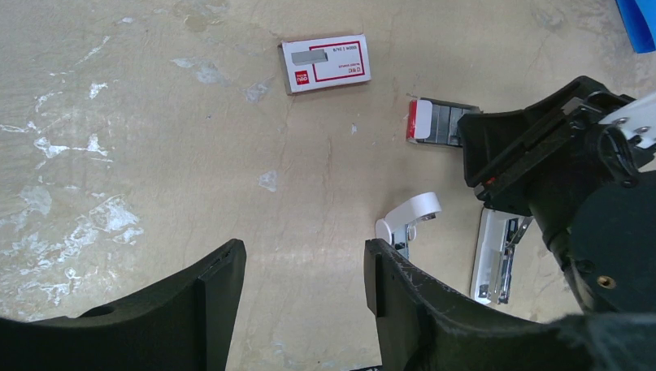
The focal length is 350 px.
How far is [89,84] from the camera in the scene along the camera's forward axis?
232 mm

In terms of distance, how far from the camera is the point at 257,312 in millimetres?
290

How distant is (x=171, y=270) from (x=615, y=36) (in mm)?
530

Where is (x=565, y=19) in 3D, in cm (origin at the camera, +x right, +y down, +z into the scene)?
(25.6, -17.9, 37.4)

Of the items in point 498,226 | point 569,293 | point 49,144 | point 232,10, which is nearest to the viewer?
point 49,144

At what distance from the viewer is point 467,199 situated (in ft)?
1.16

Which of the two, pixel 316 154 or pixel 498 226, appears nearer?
pixel 316 154

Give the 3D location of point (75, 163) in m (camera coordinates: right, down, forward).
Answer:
(-0.171, -0.015, 0.234)

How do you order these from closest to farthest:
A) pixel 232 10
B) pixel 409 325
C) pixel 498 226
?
1. pixel 409 325
2. pixel 232 10
3. pixel 498 226

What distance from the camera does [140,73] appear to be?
24.1cm

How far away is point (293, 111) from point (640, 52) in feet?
1.41

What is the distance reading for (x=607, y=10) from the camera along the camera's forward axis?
0.39 meters

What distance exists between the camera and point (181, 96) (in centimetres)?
25.2

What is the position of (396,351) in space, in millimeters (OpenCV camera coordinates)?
(19, 46, 96)

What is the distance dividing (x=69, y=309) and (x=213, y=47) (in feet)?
0.70

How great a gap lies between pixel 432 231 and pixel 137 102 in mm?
276

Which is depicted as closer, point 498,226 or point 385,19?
point 385,19

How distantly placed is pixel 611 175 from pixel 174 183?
27.0 cm

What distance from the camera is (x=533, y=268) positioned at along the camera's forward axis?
398 mm

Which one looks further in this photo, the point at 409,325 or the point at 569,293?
the point at 569,293

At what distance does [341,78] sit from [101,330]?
9.95 inches

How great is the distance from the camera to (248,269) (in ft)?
0.93

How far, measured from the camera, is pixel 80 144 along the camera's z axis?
233 mm
